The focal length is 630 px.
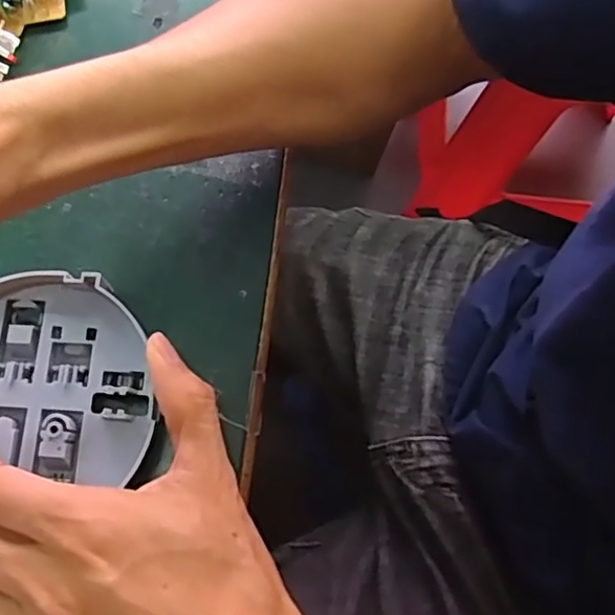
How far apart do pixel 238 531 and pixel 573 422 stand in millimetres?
200

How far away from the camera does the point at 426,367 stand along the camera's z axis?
1.648 ft

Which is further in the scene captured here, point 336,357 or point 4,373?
point 336,357

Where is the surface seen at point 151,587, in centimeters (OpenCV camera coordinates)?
(-5.3, 9.1, 22.0)

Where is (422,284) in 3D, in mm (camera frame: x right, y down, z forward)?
(91, -22, 535)

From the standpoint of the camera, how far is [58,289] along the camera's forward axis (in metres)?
0.27

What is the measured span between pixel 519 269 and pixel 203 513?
33.7cm

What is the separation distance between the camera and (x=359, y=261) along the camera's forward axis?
54.2 centimetres

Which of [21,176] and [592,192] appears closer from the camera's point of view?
[21,176]

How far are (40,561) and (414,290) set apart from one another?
36.4cm

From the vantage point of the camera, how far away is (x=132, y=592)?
0.22 meters

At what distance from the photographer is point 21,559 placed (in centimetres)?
22.0

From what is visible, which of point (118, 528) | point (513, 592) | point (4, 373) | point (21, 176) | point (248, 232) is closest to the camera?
point (21, 176)

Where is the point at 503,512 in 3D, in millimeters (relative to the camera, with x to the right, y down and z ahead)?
(121, 127, 451)

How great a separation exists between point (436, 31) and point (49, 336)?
0.709 feet

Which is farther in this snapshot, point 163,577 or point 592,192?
point 592,192

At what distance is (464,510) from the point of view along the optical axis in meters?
0.47

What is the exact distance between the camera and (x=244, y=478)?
0.28 m

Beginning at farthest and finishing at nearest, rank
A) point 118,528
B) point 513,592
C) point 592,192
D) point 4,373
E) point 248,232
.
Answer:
point 592,192, point 513,592, point 248,232, point 4,373, point 118,528

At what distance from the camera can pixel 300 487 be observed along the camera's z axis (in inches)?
22.20

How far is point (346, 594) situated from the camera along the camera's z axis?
47.3 centimetres

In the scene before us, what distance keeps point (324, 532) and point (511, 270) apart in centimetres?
25.6

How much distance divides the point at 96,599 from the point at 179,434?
0.06m
